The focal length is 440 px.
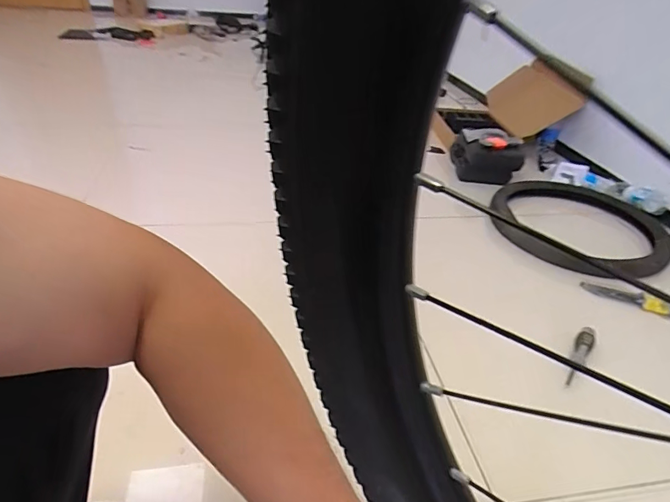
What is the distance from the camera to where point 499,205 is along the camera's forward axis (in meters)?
1.340

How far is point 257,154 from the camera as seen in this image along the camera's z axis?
1716 mm

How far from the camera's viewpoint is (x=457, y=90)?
196.7 cm

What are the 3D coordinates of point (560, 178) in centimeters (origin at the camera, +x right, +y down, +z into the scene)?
(73.9, -23.9, 143.2)

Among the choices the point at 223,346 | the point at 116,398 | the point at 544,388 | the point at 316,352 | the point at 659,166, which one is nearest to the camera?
the point at 316,352

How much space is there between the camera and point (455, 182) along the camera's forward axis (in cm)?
145.3

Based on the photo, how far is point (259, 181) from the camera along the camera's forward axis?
175.7 centimetres

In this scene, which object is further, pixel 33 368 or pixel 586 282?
pixel 586 282

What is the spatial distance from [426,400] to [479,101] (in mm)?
2081

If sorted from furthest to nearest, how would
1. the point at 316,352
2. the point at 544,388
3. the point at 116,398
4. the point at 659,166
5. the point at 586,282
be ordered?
1. the point at 659,166
2. the point at 586,282
3. the point at 544,388
4. the point at 116,398
5. the point at 316,352

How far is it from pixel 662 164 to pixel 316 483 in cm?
172.3

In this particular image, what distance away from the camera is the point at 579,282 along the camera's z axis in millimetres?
1026

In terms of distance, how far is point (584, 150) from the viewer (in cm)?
158.8

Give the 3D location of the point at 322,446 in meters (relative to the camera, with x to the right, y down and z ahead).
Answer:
(-0.008, 0.133, 0.297)

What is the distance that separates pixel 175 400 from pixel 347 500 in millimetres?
131

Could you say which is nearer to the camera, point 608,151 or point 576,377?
point 576,377

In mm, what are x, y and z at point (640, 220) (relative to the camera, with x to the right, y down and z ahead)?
(843, -85, 1213)

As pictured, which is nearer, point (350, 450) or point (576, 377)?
point (350, 450)

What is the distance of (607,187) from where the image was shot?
135.4 cm

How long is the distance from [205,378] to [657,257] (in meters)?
1.168

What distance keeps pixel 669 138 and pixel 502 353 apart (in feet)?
2.821

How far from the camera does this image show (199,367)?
0.894 feet

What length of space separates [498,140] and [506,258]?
0.498 m
